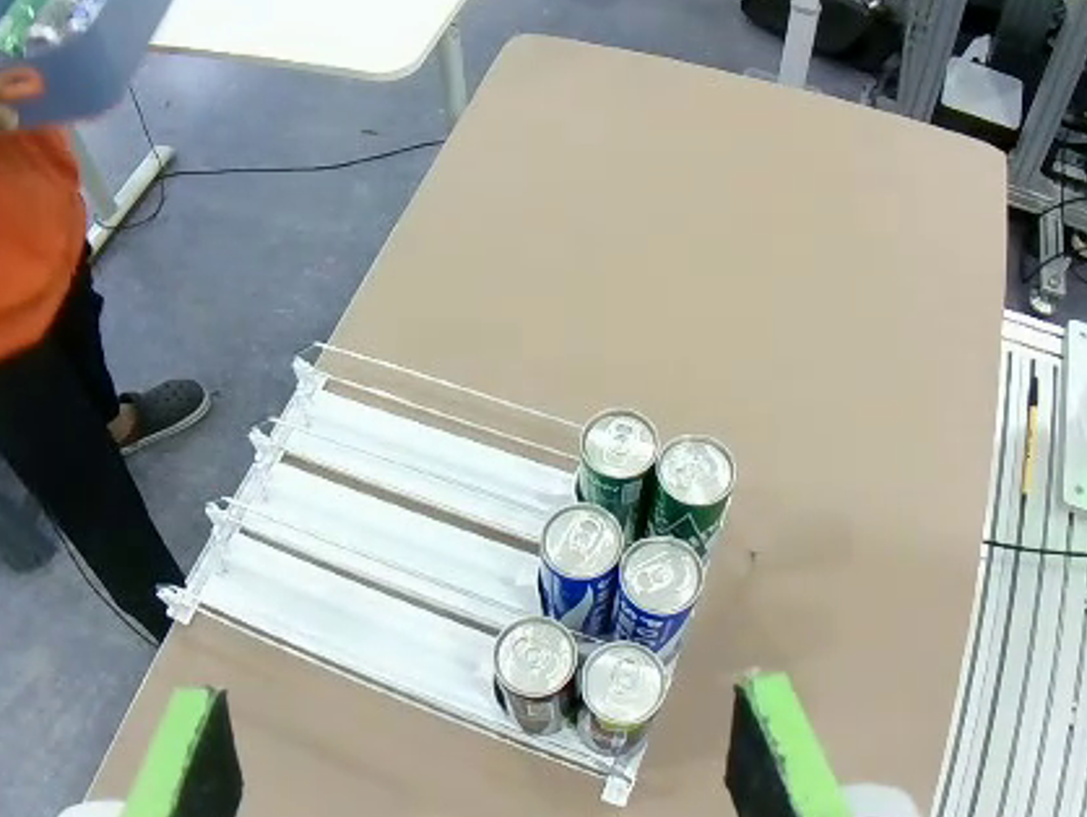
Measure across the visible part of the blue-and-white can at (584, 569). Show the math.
True size ≈ 4.8 cm
Edge pixels: (541, 564), (618, 574)
Size in pixels = sqrt((618 - 541)^2 + (574 - 564)^2) = 78 px
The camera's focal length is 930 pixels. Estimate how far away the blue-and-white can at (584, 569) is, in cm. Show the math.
Depth = focal length * true size / size in pixels = 930 * 4.8 / 78 = 57.2 cm
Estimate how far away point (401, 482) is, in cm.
75.2
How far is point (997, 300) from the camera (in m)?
0.818
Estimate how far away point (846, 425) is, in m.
0.760
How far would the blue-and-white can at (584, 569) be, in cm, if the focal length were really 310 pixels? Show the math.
Depth = focal length * true size / size in pixels = 310 * 4.8 / 78 = 19.1 cm
